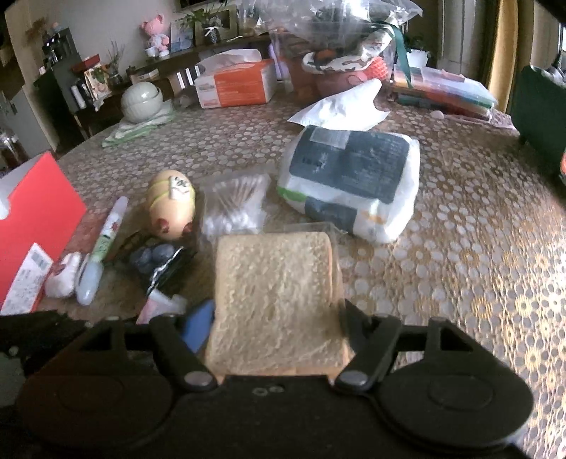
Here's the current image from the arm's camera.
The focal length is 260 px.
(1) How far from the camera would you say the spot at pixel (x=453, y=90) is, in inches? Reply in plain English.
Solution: The spot at pixel (x=453, y=90) is at a depth of 12 in.
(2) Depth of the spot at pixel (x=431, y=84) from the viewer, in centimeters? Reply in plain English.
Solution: The estimated depth of the spot at pixel (x=431, y=84) from the camera is 32 cm.
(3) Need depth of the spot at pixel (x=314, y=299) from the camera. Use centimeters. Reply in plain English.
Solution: Measured from the camera, the spot at pixel (x=314, y=299) is 14 cm away.
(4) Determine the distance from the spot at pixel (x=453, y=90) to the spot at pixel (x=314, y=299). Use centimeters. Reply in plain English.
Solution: The actual distance between the spot at pixel (x=453, y=90) and the spot at pixel (x=314, y=299) is close to 43 cm.
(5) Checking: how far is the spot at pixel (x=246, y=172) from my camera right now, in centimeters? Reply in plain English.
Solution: In this image, the depth of the spot at pixel (x=246, y=172) is roughly 28 cm.
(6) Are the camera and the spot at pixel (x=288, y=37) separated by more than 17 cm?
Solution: yes
